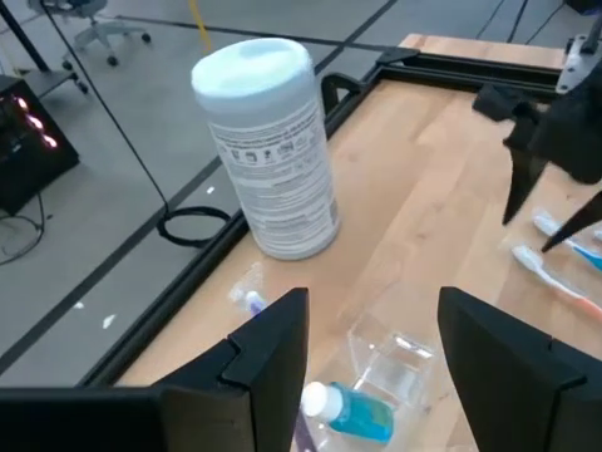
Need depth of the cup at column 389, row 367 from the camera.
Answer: 0.36 meters
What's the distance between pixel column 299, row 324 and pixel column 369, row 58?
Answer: 2.71 meters
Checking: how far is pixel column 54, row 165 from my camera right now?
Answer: 2.29 meters
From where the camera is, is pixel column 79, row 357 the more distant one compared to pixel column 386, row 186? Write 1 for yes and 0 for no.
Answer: 1
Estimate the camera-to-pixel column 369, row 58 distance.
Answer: 2.54 meters
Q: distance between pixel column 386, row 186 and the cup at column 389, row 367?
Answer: 0.24 meters
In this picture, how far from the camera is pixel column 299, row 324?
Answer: 0.09 meters
